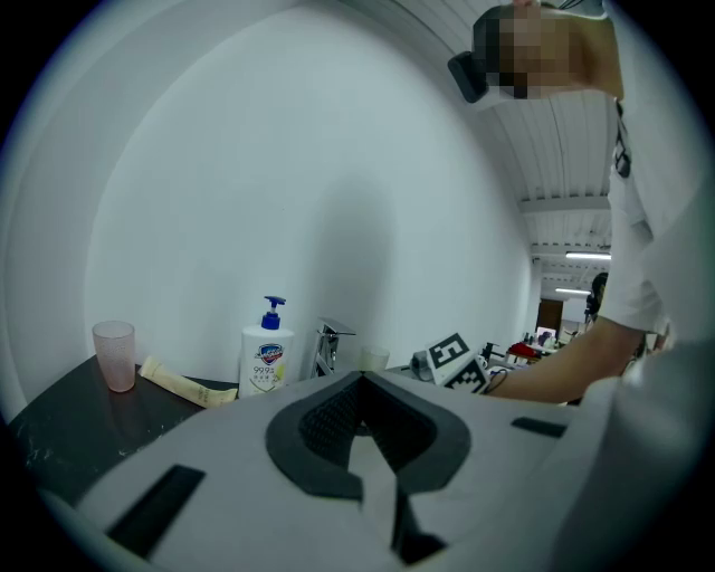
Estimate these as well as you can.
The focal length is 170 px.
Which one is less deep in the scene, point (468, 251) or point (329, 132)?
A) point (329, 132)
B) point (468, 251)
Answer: A)
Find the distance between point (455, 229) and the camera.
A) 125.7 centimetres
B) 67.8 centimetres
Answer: B)
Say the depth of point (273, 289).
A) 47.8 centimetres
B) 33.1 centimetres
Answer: B)
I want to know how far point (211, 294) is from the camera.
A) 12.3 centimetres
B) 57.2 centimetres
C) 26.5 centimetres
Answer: C)
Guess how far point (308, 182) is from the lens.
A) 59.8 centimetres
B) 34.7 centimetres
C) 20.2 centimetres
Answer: B)
